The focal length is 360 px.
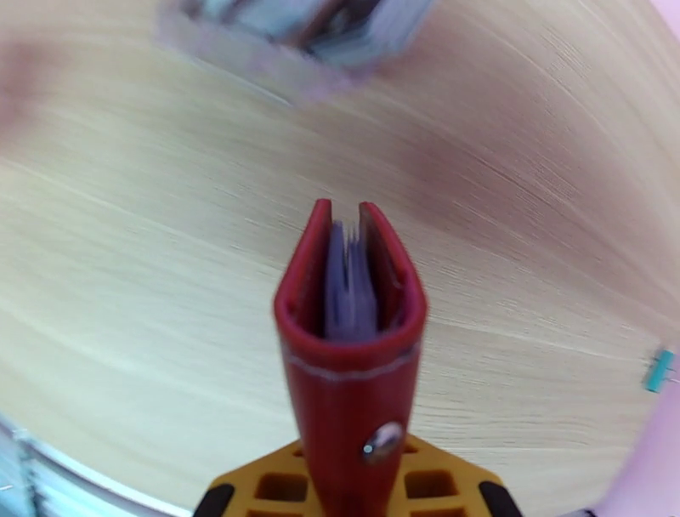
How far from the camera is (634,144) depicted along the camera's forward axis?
225 mm

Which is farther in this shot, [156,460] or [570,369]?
[570,369]

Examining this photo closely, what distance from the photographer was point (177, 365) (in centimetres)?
17.4

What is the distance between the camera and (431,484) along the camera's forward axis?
0.224ft

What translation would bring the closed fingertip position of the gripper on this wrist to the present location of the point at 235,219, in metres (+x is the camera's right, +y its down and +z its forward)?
(-0.060, -0.072, 0.080)

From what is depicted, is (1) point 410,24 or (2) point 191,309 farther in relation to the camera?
(2) point 191,309

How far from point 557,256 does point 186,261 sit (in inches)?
9.08

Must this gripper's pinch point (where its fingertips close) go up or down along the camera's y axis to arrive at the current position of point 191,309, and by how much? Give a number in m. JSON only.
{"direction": "up", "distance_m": 0.027}

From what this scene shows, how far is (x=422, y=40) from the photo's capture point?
174mm

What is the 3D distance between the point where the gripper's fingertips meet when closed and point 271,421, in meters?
0.119

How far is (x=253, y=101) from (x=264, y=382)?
149 millimetres

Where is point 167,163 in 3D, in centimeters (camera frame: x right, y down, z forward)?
(-9.3, -5.2, 15.7)

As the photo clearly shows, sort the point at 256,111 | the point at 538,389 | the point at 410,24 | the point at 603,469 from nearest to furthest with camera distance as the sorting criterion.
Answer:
the point at 410,24
the point at 256,111
the point at 538,389
the point at 603,469

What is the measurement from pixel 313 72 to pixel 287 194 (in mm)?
67

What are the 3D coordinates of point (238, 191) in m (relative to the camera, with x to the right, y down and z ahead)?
(-0.056, -0.037, 0.168)

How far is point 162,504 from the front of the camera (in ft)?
0.601

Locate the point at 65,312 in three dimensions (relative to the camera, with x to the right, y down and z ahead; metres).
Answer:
(-0.167, 0.026, 0.153)

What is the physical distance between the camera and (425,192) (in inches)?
7.44

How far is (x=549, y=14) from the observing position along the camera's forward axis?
18.8 centimetres

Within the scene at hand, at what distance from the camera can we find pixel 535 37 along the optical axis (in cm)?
18.9

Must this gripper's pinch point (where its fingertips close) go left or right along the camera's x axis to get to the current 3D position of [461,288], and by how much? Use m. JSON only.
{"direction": "right", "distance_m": 0.062}

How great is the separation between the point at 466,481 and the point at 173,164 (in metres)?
0.178

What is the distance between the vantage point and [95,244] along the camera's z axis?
154 mm

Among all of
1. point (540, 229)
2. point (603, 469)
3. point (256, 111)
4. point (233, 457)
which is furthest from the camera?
point (603, 469)

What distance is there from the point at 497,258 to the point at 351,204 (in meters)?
0.096

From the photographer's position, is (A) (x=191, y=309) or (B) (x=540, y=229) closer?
(A) (x=191, y=309)

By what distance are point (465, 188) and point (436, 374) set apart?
112mm
